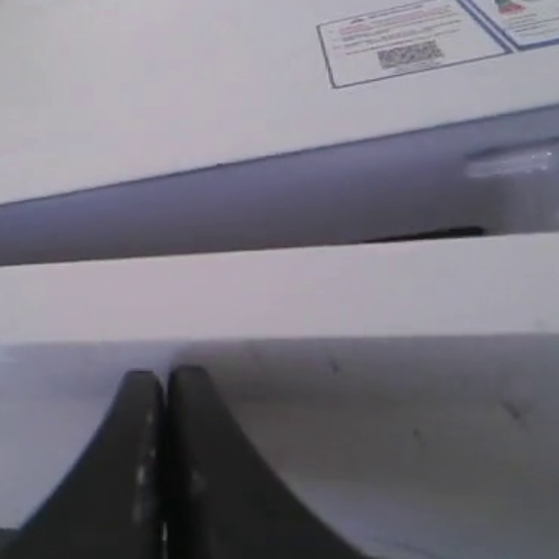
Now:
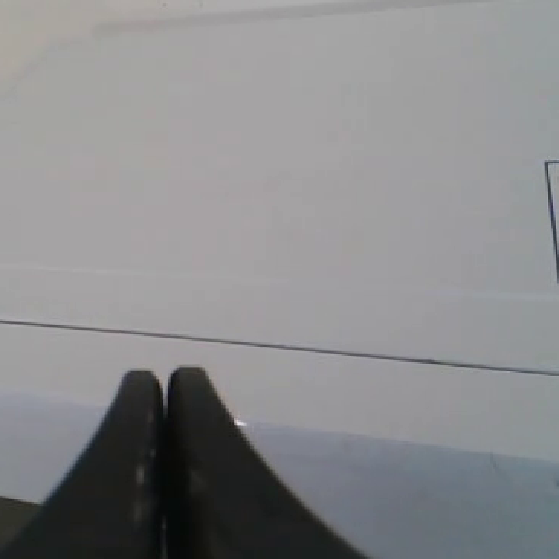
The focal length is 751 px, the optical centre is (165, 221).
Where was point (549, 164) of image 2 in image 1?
[320, 26]
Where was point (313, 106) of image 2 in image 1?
[111, 41]
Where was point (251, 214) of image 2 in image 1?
[49, 115]
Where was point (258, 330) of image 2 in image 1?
[55, 184]
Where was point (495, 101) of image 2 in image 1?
[273, 4]
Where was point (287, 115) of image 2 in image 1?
[86, 51]
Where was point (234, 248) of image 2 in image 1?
[32, 139]
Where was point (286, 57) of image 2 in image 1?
[85, 20]
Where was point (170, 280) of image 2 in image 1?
out of view
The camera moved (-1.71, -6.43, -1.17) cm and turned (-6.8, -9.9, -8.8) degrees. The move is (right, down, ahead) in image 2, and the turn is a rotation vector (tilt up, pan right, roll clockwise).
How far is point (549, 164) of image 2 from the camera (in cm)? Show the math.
Same point in image 1: (320, 26)
Lens distortion: small
Corrected for the turn = (320, 26) rotated by (6.8, 9.9, 8.8) degrees = (509, -47)
Shift in y = -47 - 164 = -211 px
Pixels from centre = -47 - 221 = -268 px
Depth = (focal length * move down - pixels from centre * move ahead) / shift = (751 * (-6.43) - (-268) * (-1.17)) / (-211) = (-4828.93 - 313.56) / (-211) = -5142.49 / (-211) = 24.4 cm
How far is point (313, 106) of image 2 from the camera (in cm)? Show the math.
Same point in image 1: (111, 41)
Lens distortion: small
Corrected for the turn = (111, 41) rotated by (6.8, 9.9, 8.8) degrees = (278, -54)
Shift in y = -54 - 106 = -160 px
Pixels from centre = -54 - 221 = -275 px
Depth = (focal length * move down - pixels from centre * move ahead) / shift = (751 * (-6.43) - (-275) * (-1.17)) / (-160) = (-4828.93 - 321.75) / (-160) = -5150.68 / (-160) = 32.2 cm
